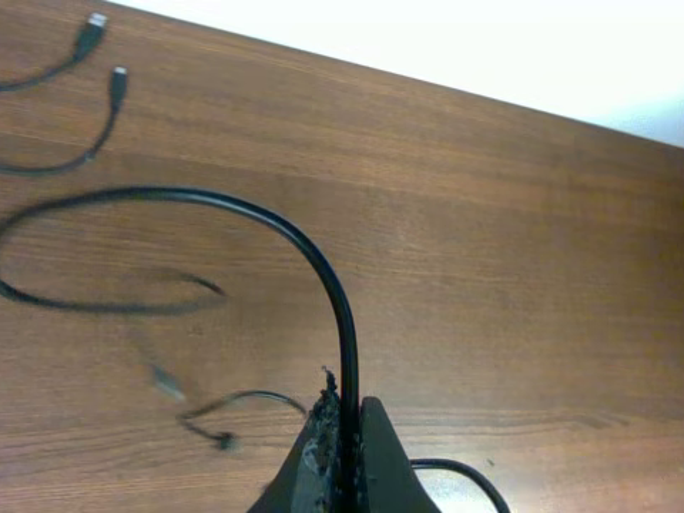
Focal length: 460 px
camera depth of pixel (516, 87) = 580 millimeters
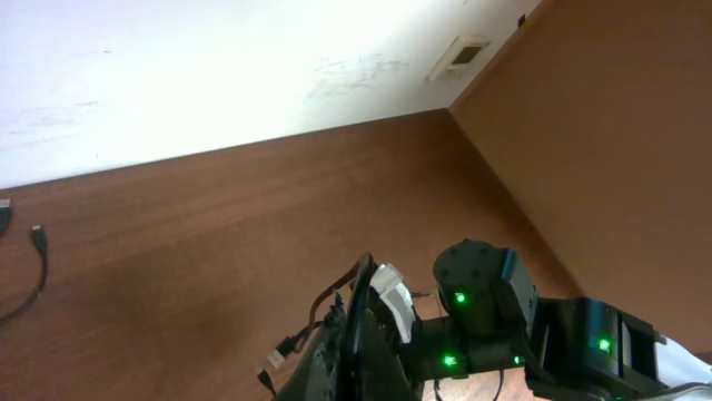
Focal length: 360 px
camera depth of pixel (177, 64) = 468 millimeters
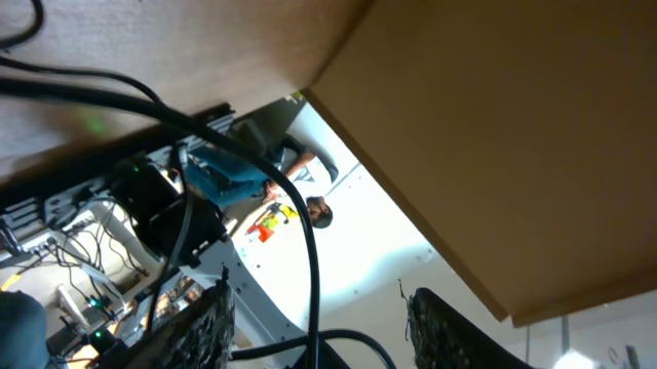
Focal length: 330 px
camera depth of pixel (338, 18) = 624 millimeters
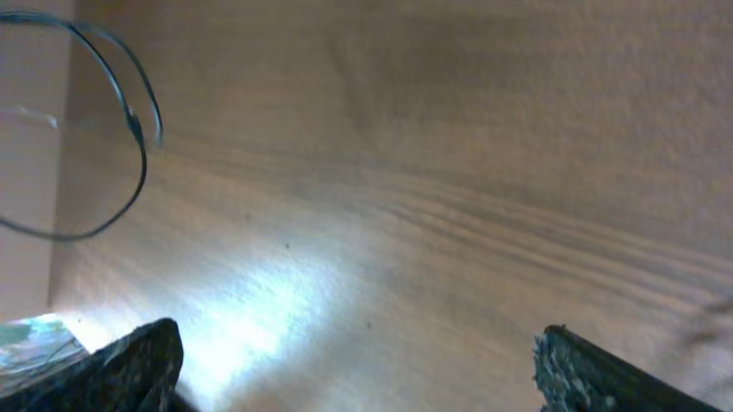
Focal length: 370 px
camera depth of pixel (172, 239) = 498 millimeters
